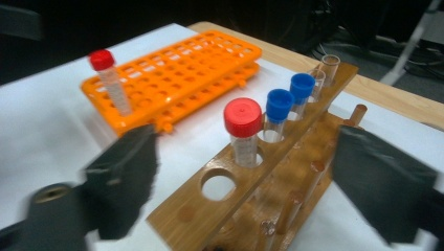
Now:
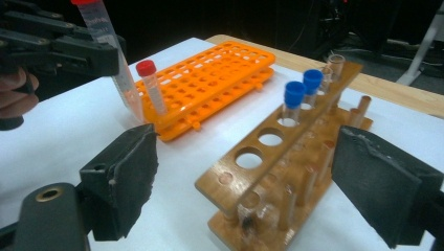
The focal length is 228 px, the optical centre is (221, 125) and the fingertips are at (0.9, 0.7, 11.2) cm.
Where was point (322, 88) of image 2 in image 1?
[312, 94]
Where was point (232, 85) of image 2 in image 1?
[212, 81]
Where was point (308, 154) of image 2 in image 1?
[292, 167]
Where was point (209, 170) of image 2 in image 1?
[166, 204]
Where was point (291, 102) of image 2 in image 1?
[275, 116]
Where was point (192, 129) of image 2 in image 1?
[163, 131]
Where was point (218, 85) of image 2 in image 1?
[196, 80]
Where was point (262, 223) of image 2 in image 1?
out of view
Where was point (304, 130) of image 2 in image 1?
[289, 146]
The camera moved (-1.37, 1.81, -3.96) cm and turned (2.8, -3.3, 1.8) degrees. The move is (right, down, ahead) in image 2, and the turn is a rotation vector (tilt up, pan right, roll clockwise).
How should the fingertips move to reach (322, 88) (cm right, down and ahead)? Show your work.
Match in image 1: (312, 94)
Lens distortion: small
Without the rotation = (312, 94) rotated by (-2.8, 3.3, -1.8) degrees = (326, 102)
Shift in y = 102 − 88 = 14 px
Pixels from centre = 102 − 125 = -23 px
Depth = (focal length × move down − pixels from centre × move ahead) ÷ shift = (228 × 1.81 − (-23) × (-3.96)) ÷ 14 = (412.68 − 91.08) ÷ 14 = 321.6 ÷ 14 = 23.0 cm
Right of the camera = (x − centre x) × depth ÷ focal length = (322 − 221) × 23.0 ÷ 228 = 10.2 cm
Down from the camera = (y − centre y) × depth ÷ focal length = (88 − 125) × 23.0 ÷ 228 = -3.7 cm
From the fingertips = (right, down, depth) − fingertips = (10.2, -3.7, 23.0) − (0.9, 0.7, 11.2) = (9.3, -4.4, 11.8) cm
Between the fingers? no
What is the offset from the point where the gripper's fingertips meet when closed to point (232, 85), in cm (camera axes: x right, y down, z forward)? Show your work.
Match in image 1: (212, 81)
Lens distortion: small
Without the rotation = (212, 81) rotated by (-2.8, 3.3, -1.8) degrees = (224, 93)
Shift in x = 224 − 232 = -8 px, too small to triangulate
Estimated depth ≈ 34.6 cm
Right of the camera = (x − centre x) × depth ÷ focal length = (232 − 221) × 34.6 ÷ 228 = 1.7 cm
Down from the camera = (y − centre y) × depth ÷ focal length = (85 − 125) × 34.6 ÷ 228 = -6.1 cm
From the fingertips = (right, down, depth) − fingertips = (1.7, -6.1, 34.6) − (0.9, 0.7, 11.2) = (0.8, -6.8, 23.4) cm
Between the fingers? no
